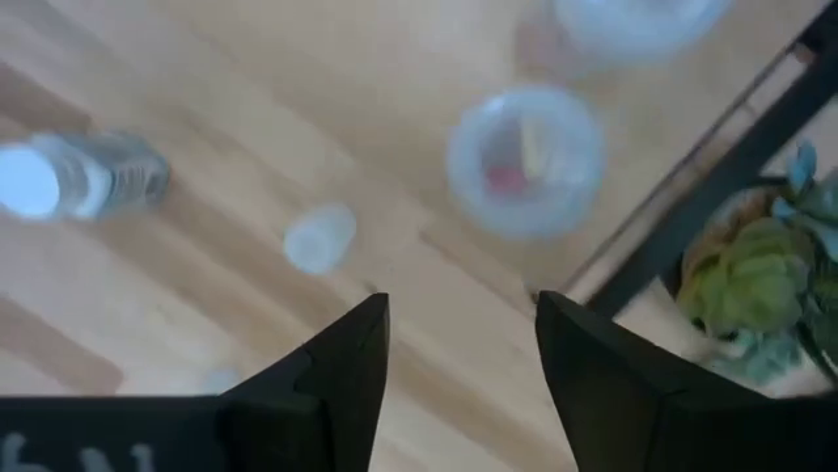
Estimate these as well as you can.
Operator: How should the gripper move sideways to line up with the white bottle seen at (83, 177): to the left or to the right?
Robot: left
Operator: I need the white bottle seen at (83, 177) at the translucent bottle seen at (525, 148). Do I move it left or right in the picture?
Robot: right
